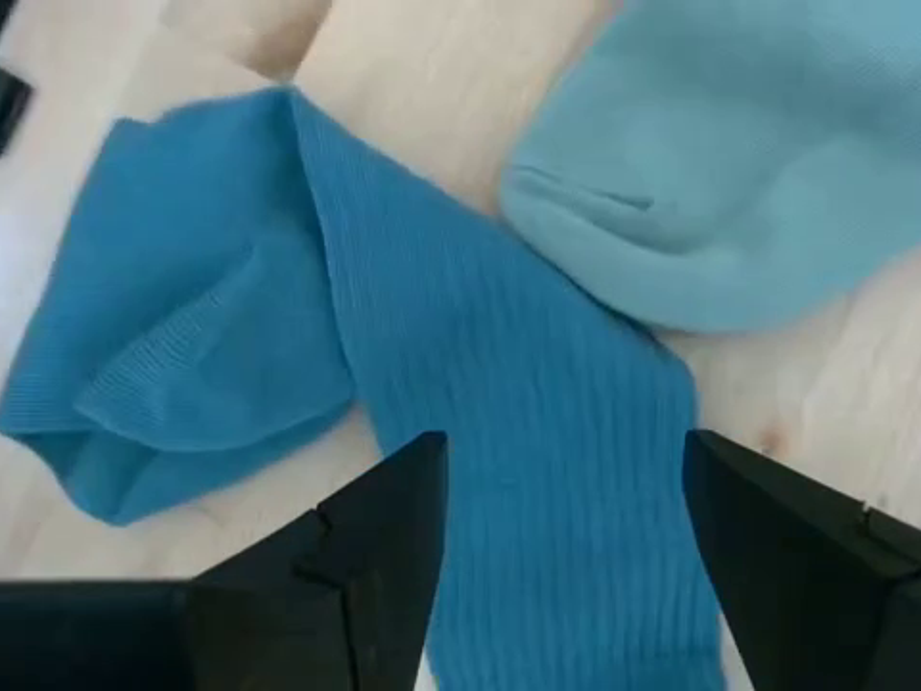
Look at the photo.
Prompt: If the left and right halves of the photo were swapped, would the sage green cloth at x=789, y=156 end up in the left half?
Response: Yes.

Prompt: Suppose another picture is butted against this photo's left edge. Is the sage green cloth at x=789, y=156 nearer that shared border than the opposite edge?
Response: No.

